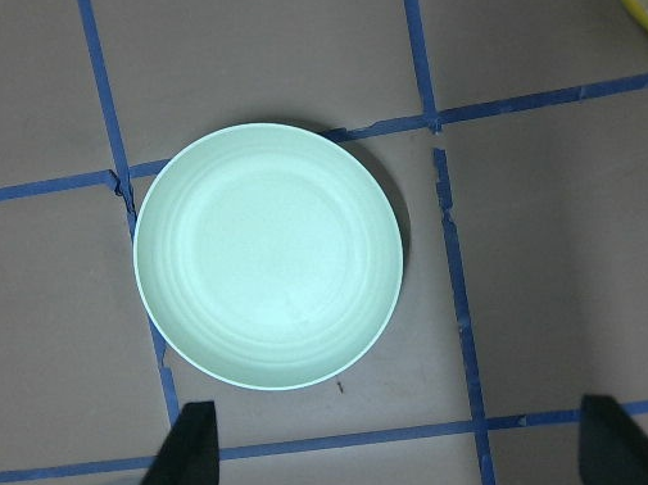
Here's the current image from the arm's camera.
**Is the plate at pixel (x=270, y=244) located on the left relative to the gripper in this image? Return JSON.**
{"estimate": true}

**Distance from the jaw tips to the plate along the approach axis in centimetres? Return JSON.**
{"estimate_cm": 29.6}

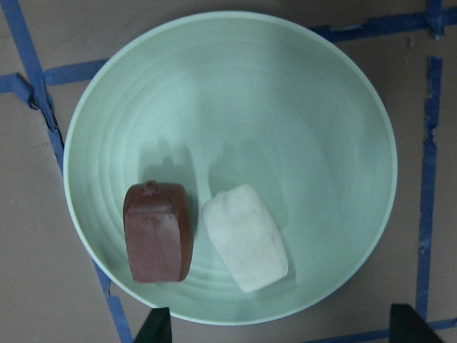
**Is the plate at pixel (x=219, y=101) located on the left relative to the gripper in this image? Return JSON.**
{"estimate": true}

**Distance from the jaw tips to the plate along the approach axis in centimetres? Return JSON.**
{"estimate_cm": 6.9}

